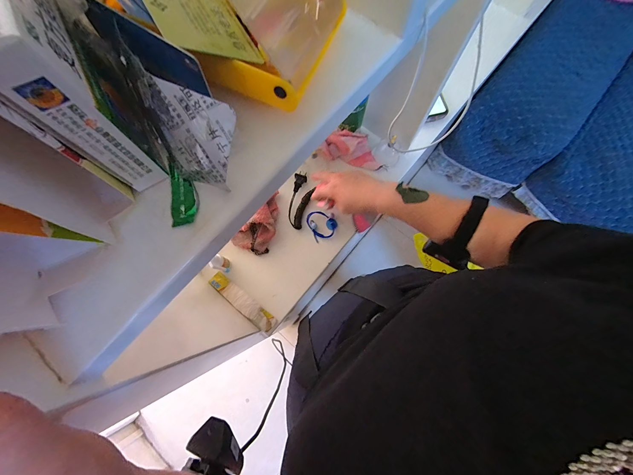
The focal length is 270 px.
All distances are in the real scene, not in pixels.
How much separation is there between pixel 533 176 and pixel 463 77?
574mm

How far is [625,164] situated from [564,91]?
36.9 centimetres

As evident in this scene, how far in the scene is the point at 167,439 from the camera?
1.171 meters

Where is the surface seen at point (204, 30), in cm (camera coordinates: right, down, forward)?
(-5.8, -10.8, 14.0)

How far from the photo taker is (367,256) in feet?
4.534

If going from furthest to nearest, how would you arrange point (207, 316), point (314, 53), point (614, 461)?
point (207, 316), point (314, 53), point (614, 461)

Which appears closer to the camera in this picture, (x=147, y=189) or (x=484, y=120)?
(x=147, y=189)

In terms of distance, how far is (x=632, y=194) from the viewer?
101.9cm

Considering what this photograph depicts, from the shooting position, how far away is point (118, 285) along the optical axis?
14.3 cm

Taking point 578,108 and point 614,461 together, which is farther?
point 578,108

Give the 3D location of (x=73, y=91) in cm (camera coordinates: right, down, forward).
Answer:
(-9.1, -5.4, 10.0)

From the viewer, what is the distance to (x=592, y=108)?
1080 mm

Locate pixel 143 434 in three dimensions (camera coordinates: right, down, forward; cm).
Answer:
(-77.8, 88.6, 120.1)

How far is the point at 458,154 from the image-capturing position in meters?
1.286

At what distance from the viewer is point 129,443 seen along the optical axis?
113.5cm

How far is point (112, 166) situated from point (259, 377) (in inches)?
53.03

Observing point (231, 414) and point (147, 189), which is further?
point (231, 414)

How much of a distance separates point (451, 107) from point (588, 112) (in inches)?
22.56

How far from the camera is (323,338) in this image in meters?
0.351

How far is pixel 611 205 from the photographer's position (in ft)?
3.413

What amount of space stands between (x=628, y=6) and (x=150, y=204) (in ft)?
6.486

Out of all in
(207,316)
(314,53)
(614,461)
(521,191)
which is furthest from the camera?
(521,191)

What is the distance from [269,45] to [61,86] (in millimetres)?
98
